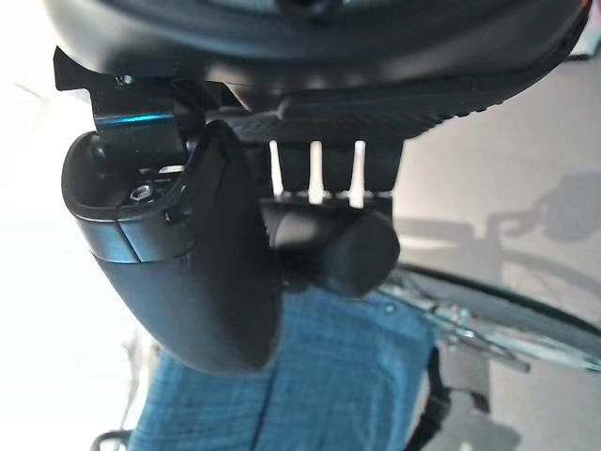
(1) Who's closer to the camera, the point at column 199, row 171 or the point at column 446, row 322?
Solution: the point at column 199, row 171
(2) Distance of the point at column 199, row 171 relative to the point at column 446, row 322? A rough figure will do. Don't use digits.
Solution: thirty-five centimetres
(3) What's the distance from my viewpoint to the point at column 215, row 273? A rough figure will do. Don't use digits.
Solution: six centimetres
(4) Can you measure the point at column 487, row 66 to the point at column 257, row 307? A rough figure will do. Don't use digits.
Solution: eight centimetres
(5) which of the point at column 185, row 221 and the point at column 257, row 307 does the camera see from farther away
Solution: the point at column 257, row 307
